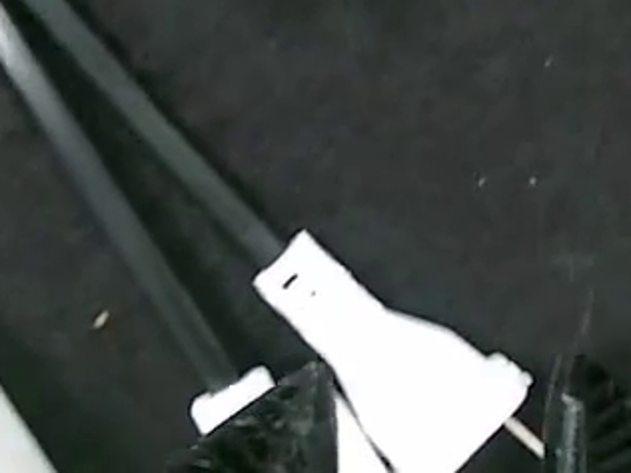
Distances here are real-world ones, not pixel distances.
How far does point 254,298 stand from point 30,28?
4.5cm

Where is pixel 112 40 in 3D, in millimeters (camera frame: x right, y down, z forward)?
(-25, -24, 119)

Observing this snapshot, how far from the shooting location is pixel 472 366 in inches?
5.00

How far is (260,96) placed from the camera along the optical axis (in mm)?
121

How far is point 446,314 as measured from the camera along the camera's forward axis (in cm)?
13.1

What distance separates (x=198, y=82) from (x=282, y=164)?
0.59 inches

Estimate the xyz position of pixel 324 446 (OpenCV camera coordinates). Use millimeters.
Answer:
(1, 28, 122)

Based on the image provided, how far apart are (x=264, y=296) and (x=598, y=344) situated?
50 mm

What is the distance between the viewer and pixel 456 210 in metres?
0.13

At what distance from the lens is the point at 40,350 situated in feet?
0.43

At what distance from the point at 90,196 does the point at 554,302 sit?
0.07m

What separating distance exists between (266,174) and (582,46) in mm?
46

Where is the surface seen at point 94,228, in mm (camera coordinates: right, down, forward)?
(-29, -1, 126)

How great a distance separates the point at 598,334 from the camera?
132mm

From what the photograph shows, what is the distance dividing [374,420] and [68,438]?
0.04 meters

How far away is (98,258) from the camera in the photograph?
0.13 meters

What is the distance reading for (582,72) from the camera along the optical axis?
0.12m

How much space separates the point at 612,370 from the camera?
0.13 meters
